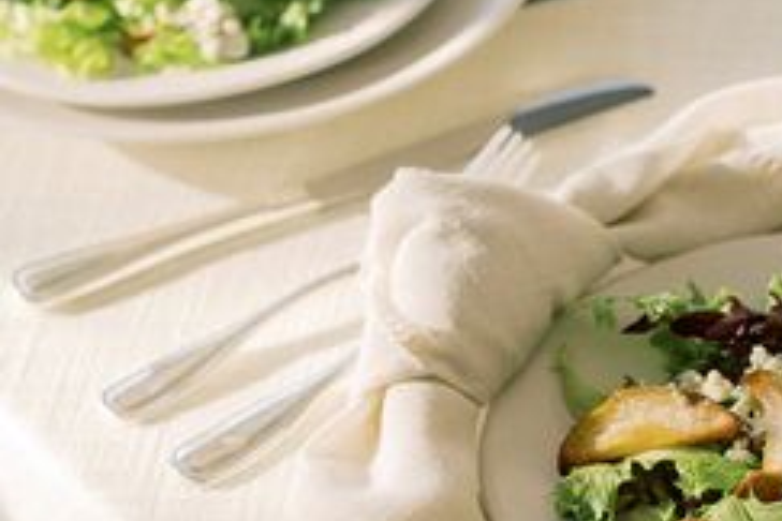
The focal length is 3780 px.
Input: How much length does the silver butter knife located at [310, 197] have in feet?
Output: Taking its longest dimension, the silver butter knife located at [310, 197] measures about 0.9 ft.
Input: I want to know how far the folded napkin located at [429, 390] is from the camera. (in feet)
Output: From the viewpoint of this photo, the folded napkin located at [429, 390] is 4.3 ft away.
